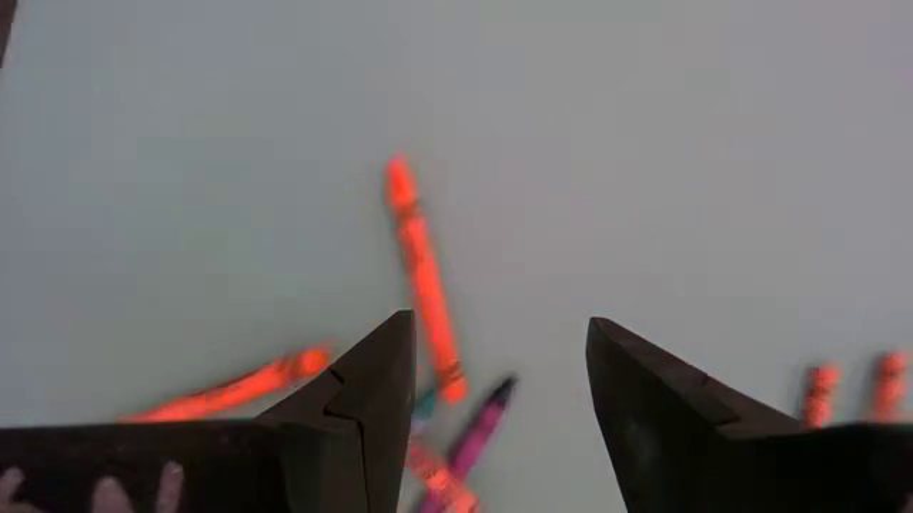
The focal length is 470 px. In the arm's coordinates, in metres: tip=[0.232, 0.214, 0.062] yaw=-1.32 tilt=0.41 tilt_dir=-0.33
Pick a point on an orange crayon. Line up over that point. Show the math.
Orange crayon: at (421, 278)
Going straight down, the gripper lands at: (451, 306)
Gap right in the picture: about -0.012 m
Gap up in the picture: about 0.010 m
Picture right, in the arm's axes = (cos(yaw), sin(yaw)) = (cos(-1.32), sin(-1.32)) = (0.248, -0.969)
Picture up, in the arm's axes = (-sin(yaw), cos(yaw)) = (0.969, 0.248)
Move = gap right * picture right + gap up * picture up = -0.012 * (0.248, -0.969) + 0.010 * (0.969, 0.248) = (0.007, 0.014) m
New position = tip + move = (0.232, 0.214) + (0.007, 0.014) = (0.239, 0.228) m
Distance to move = sqrt(0.007^2 + 0.014^2) = 0.016 m
Lined up to begin with (within 0.02 m)? 0.016 < 0.02, so yes
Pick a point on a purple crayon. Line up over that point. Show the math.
Purple crayon: at (478, 428)
Going straight down, the gripper lands at: (451, 306)
Gap right in the picture: about 0.009 m
Gap up in the picture: about -0.045 m
Picture right, in the arm's axes = (cos(yaw), sin(yaw)) = (cos(-1.32), sin(-1.32)) = (0.248, -0.969)
Picture up, in the arm's axes = (-sin(yaw), cos(yaw)) = (0.969, 0.248)
Move = gap right * picture right + gap up * picture up = 0.009 * (0.248, -0.969) + (-0.045) * (0.969, 0.248) = (-0.041, -0.020) m
New position = tip + move = (0.232, 0.214) + (-0.041, -0.020) = (0.191, 0.194) m
Distance to move = sqrt((-0.041)^2 + (-0.020)^2) = 0.046 m
Lined up to begin with (within 0.02 m)? 0.046 >= 0.02, so no
